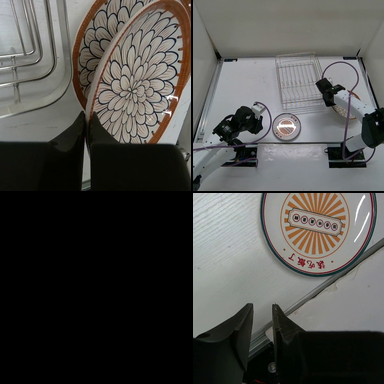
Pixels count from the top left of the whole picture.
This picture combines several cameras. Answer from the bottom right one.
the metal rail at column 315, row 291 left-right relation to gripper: right
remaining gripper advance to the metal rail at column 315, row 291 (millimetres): 80
